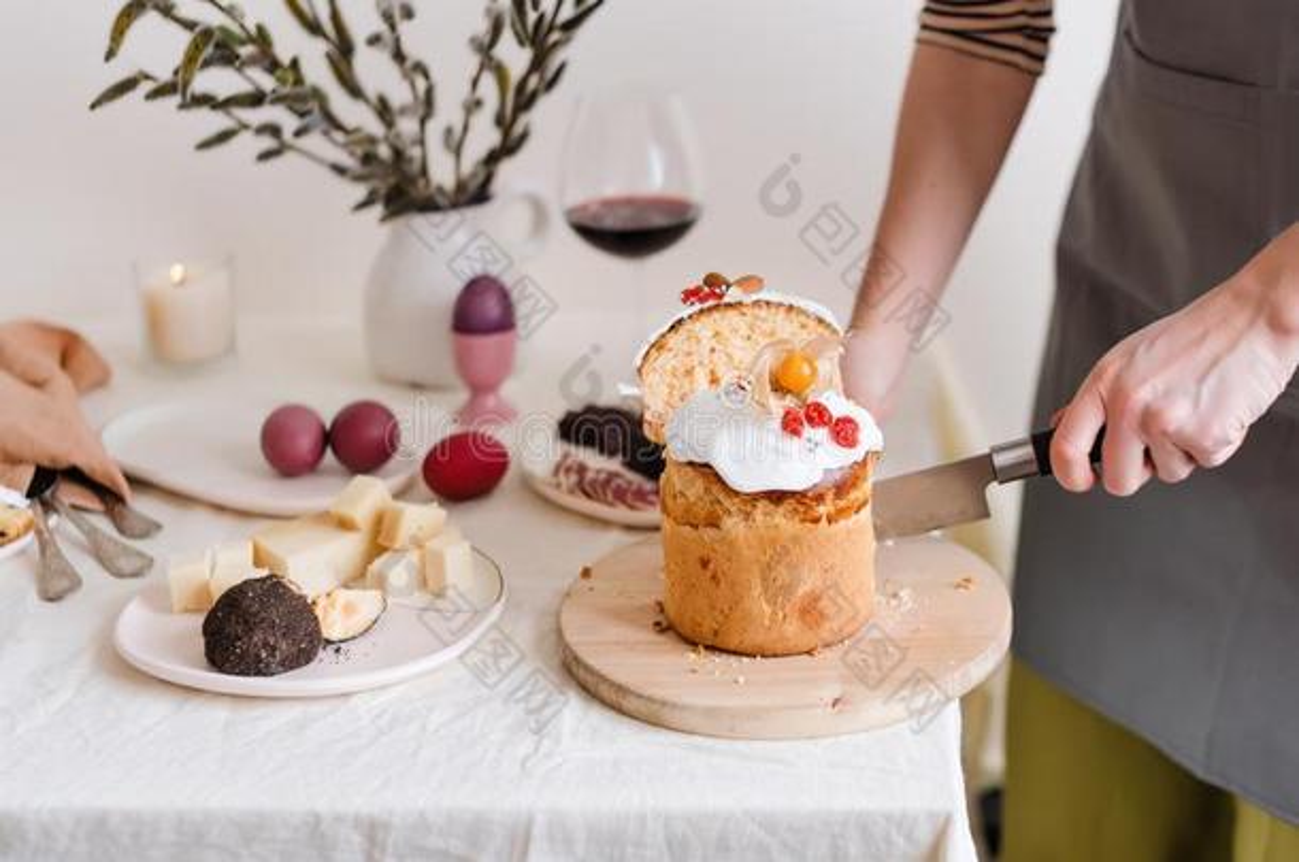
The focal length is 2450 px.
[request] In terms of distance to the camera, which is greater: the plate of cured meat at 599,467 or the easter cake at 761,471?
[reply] the plate of cured meat
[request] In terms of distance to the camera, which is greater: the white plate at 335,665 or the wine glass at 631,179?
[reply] the wine glass
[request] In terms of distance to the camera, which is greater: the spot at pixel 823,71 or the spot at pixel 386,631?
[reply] the spot at pixel 823,71
